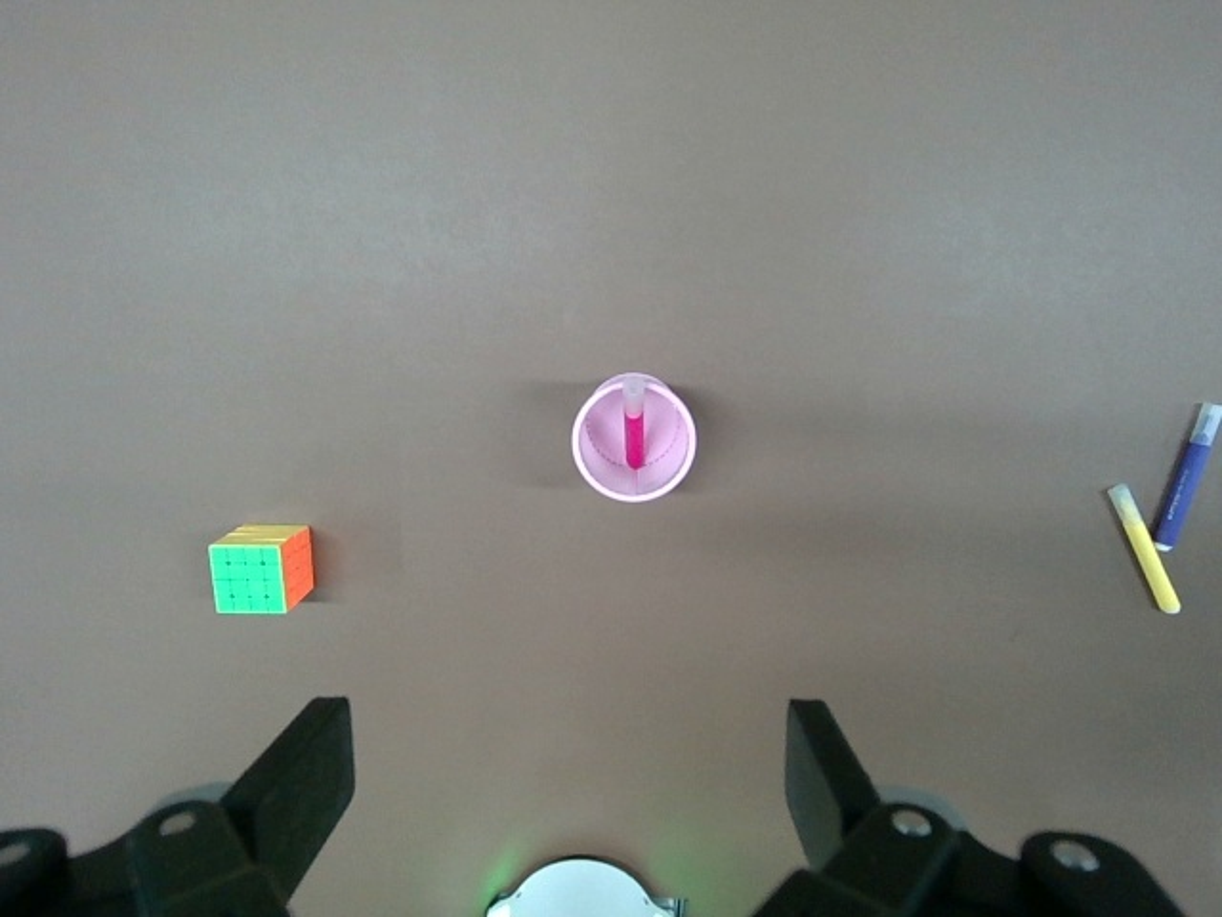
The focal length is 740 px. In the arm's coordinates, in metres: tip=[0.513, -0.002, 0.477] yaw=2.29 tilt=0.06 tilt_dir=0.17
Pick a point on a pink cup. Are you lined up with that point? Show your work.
Pink cup: at (659, 478)
Where the gripper would land: (622, 461)
Gap right in the image ≈ 0.030 m
Gap up in the image ≈ -0.005 m
Image right, in the arm's axes = (cos(yaw), sin(yaw)) = (cos(2.29), sin(2.29)) = (-0.659, 0.752)
Image up, in the arm's axes = (-sin(yaw), cos(yaw)) = (-0.752, -0.659)
Move = gap right × image right + gap up × image up = 0.030 × (-0.659, 0.752) + (-0.005) × (-0.752, -0.659) = (-0.016, 0.026) m
Goal = tip + move = (0.513, -0.002) + (-0.016, 0.026) = (0.497, 0.024) m
Length of the move = √((-0.016)² + 0.026²) = 0.031 m
Lined up (within 0.02 m)? 0.031 ≥ 0.02, so no
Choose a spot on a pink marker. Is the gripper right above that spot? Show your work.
Pink marker: at (634, 386)
Where the gripper would land: (622, 461)
Gap right in the image ≈ 0.012 m
Gap up in the image ≈ 0.067 m
Image right, in the arm's axes = (cos(yaw), sin(yaw)) = (cos(2.29), sin(2.29)) = (-0.659, 0.752)
Image up, in the arm's axes = (-sin(yaw), cos(yaw)) = (-0.752, -0.659)
Move = gap right × image right + gap up × image up = 0.012 × (-0.659, 0.752) + 0.067 × (-0.752, -0.659) = (-0.058, -0.035) m
Goal = tip + move = (0.513, -0.002) + (-0.058, -0.035) = (0.455, -0.037) m
Length of the move = √((-0.058)² + (-0.035)²) = 0.068 m
Lined up (within 0.02 m)? 0.068 ≥ 0.02, so no
